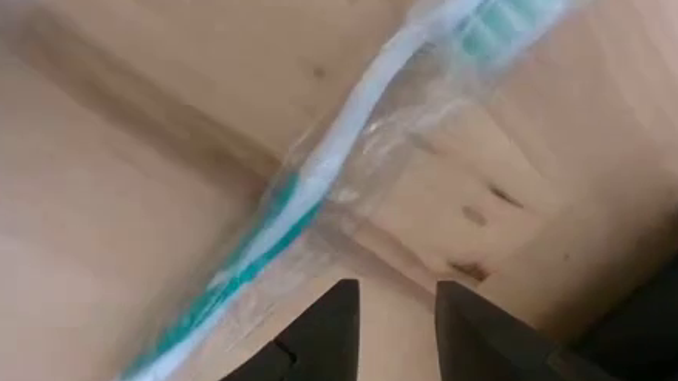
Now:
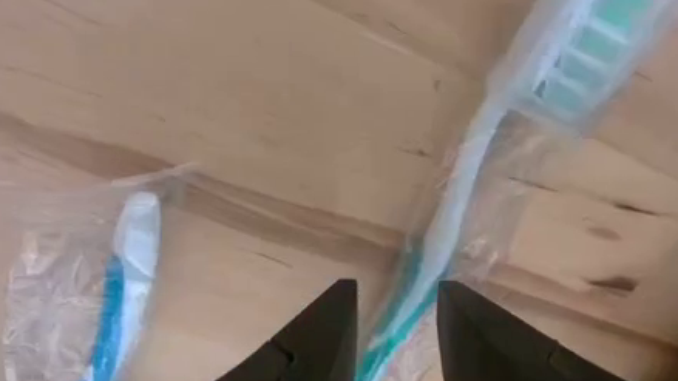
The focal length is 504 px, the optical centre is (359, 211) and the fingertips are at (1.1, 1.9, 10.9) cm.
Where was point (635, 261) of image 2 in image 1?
[492, 251]
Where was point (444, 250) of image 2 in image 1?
[315, 191]
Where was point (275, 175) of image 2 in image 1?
[144, 44]
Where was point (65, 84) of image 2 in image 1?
out of view
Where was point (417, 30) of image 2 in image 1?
out of view
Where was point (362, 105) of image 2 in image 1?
out of view
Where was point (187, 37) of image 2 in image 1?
out of view
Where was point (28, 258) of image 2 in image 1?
out of view
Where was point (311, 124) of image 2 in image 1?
out of view
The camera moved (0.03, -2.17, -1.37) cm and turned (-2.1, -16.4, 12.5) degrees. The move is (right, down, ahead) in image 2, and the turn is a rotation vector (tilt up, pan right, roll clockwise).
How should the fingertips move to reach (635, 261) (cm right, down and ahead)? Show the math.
Same point in image 1: (492, 251)
Lens distortion: small
Without the rotation = (492, 251) rotated by (2.1, 16.4, -12.5) degrees = (667, 186)
Shift in y = 186 - 261 = -75 px
Pixels from centre = 186 - 211 = -25 px
Depth = (focal length · move down - pixels from centre · move ahead) / shift = (504 · (-2.17) - (-25) · (-1.37)) / (-75) = (-1093.68 - 34.25) / (-75) = -1127.93 / (-75) = 15.0 cm
Right of the camera = (x - centre x) · depth / focal length = (635 - 359) · 15.0 / 504 = 8.2 cm
Down from the camera = (y - centre y) · depth / focal length = (261 - 211) · 15.0 / 504 = 1.5 cm
From the fingertips = (right, down, depth) - fingertips = (8.2, 1.5, 15.0) - (1.1, 1.9, 10.9) = (7.1, -0.4, 4.1) cm
Between the fingers? no
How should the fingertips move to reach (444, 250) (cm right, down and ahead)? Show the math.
Same point in image 1: (315, 191)
Lens distortion: small
Without the rotation = (315, 191) rotated by (2.1, 16.4, -12.5) degrees = (454, 166)
Shift in y = 166 - 250 = -84 px
Pixels from centre = 166 - 211 = -45 px
Depth = (focal length · move down - pixels from centre · move ahead) / shift = (504 · (-2.17) - (-45) · (-1.37)) / (-84) = (-1093.68 - 61.65) / (-84) = -1155.33 / (-84) = 13.8 cm
Right of the camera = (x - centre x) · depth / focal length = (444 - 359) · 13.8 / 504 = 2.3 cm
Down from the camera = (y - centre y) · depth / focal length = (250 - 211) · 13.8 / 504 = 1.1 cm
From the fingertips = (right, down, depth) - fingertips = (2.3, 1.1, 13.8) - (1.1, 1.9, 10.9) = (1.2, -0.8, 2.9) cm
Between the fingers? no
